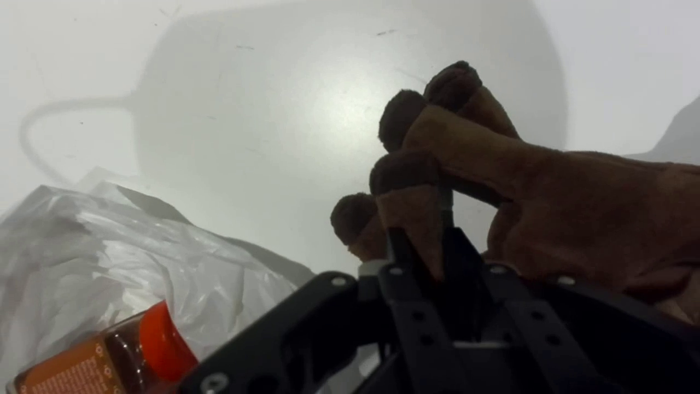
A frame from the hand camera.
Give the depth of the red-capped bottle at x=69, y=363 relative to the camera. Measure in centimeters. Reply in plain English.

The range from the camera to the red-capped bottle at x=69, y=363 is 21.0 cm.

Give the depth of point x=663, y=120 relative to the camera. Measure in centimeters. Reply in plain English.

The range from the camera to point x=663, y=120 is 19.3 cm.

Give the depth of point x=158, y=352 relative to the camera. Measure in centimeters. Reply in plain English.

The range from the camera to point x=158, y=352 is 20.2 cm.

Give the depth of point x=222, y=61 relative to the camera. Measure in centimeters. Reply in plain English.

The range from the camera to point x=222, y=61 is 23.9 cm.

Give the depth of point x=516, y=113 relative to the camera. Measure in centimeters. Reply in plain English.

The range from the camera to point x=516, y=113 is 20.6 cm.

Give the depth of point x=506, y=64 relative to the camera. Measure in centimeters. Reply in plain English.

The range from the camera to point x=506, y=64 is 20.7 cm.

